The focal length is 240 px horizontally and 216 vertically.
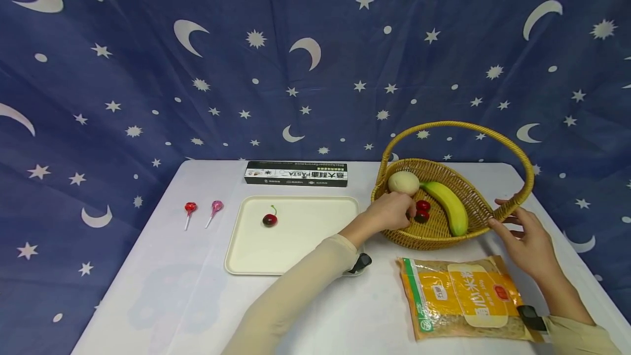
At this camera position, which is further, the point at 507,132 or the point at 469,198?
the point at 507,132

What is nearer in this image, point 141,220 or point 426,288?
point 426,288

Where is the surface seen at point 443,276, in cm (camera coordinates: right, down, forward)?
(25.0, 21.3, 46.0)

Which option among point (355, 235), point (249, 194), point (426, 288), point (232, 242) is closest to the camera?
point (355, 235)

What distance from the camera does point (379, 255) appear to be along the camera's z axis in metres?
0.529

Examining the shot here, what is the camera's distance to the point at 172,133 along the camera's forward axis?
0.643 m

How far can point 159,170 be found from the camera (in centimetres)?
66.4

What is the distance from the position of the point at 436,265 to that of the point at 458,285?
5.4cm

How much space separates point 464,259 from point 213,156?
2.349 ft

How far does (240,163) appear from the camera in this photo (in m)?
0.724

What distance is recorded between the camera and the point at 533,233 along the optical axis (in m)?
0.419

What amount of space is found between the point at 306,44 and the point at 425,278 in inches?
21.60

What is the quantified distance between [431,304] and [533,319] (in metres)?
0.157

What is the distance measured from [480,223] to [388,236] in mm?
215

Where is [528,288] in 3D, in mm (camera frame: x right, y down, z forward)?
(414, 240, 458)

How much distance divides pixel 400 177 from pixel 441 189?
0.347 feet

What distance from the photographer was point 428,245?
49.8 centimetres

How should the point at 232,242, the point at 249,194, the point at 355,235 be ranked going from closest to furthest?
the point at 355,235 → the point at 232,242 → the point at 249,194

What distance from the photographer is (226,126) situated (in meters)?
0.610

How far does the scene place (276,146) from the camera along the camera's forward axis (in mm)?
678

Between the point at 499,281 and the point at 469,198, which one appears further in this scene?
the point at 469,198

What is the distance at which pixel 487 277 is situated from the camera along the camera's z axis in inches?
18.09

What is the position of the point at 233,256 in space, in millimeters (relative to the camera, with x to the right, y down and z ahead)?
(-182, 192, 520)
